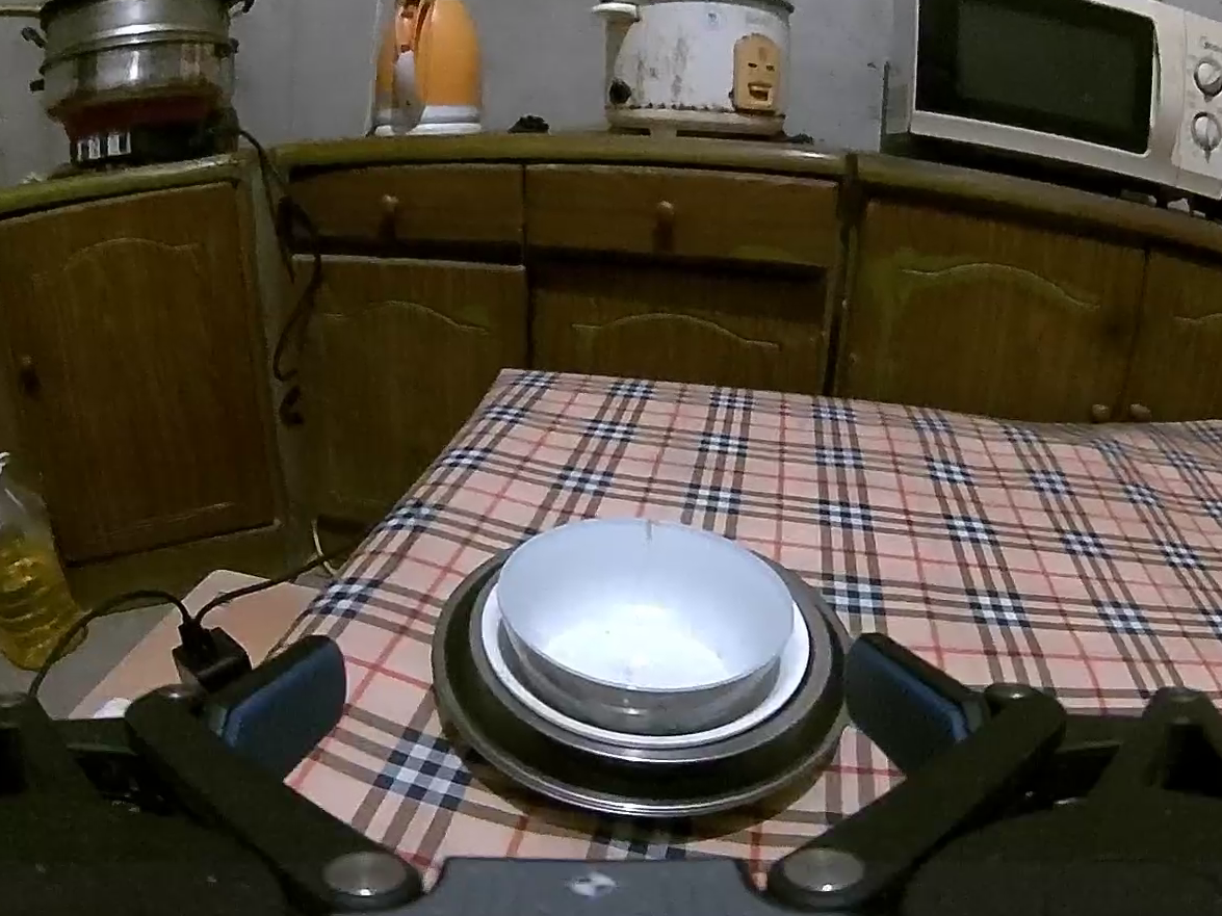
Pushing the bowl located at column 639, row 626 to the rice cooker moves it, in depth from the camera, farther
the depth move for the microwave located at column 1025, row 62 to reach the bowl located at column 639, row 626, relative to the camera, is closer
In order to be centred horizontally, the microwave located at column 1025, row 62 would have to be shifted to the left.
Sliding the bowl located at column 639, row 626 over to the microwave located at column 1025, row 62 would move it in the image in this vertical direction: up.
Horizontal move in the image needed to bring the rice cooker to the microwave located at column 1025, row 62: right.
